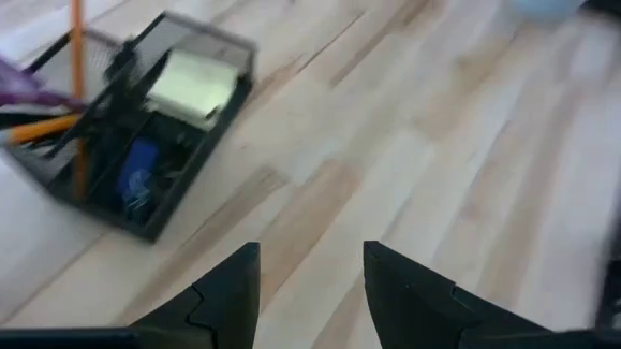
Query: How far must the end effector move forward until its tips are level with the orange pencil at (77, 92)?
Result: 166 mm.
Query: Approach-axis distance from fingertips to the marker at (136, 176), please.
Result: 172 mm.
Query: In which direction and by how much should the end effector translate sideways to align with the marker at (136, 176)?
Result: 128 mm left.
Query: What would it take, sideways and vertically, for the arm to point at the orange pencil at (77, 92)?
Result: 160 mm left, 40 mm up.
